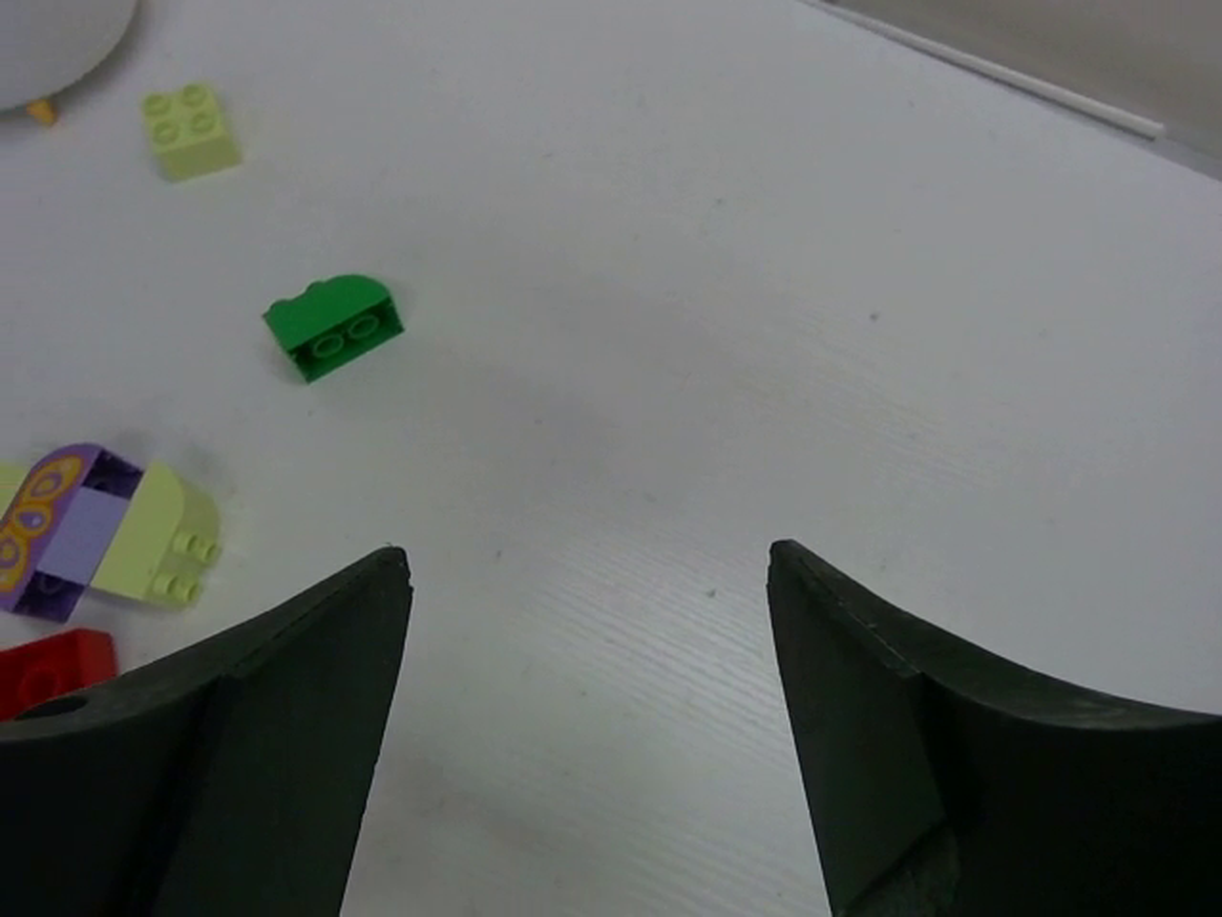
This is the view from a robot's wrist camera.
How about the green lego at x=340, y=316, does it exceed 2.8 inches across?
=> No.
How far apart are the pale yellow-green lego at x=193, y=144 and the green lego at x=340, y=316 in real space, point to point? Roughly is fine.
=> 5 inches.
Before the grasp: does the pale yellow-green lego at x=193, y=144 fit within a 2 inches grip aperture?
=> Yes.
